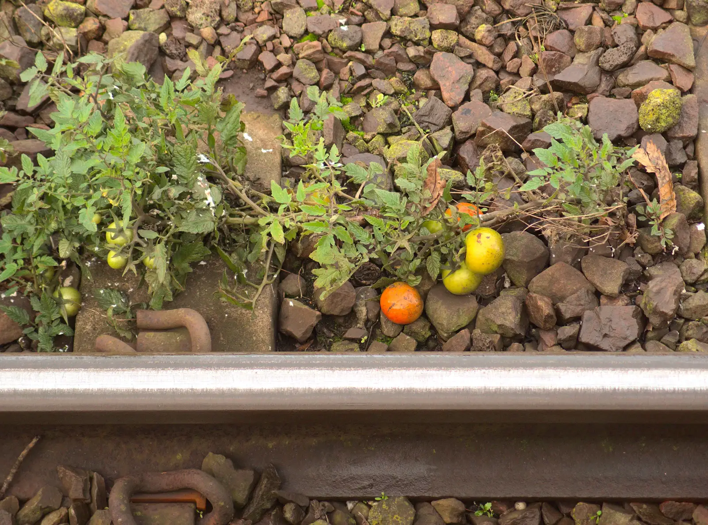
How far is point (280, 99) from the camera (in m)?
3.703
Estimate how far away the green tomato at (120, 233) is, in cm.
282.4
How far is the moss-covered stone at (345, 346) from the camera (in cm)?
308.4
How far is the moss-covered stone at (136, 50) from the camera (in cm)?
378.1
